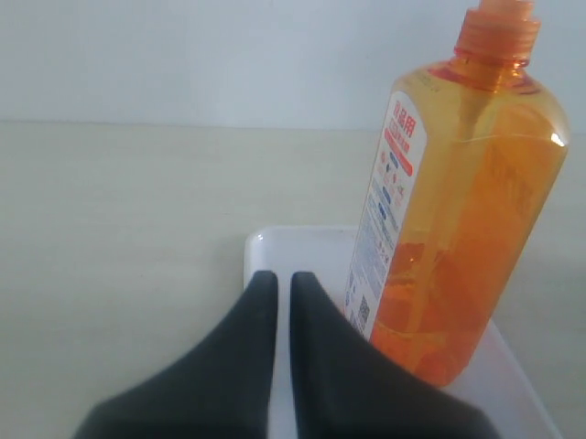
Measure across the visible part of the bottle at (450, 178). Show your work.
Physical size: about 9.7 cm
Edges: (379, 145), (536, 219)
Apparent size = sqrt((536 - 379)^2 + (219 - 145)^2) = 174 px
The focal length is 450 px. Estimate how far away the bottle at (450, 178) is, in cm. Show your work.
Distance = focal length * physical size / apparent size = 450 * 9.7 / 174 = 25.1 cm
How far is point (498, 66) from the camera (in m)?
0.22
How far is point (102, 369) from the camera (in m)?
0.31
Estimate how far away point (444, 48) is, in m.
0.62
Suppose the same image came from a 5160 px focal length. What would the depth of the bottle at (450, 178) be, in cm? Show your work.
Distance = focal length * physical size / apparent size = 5160 * 9.7 / 174 = 287.7 cm
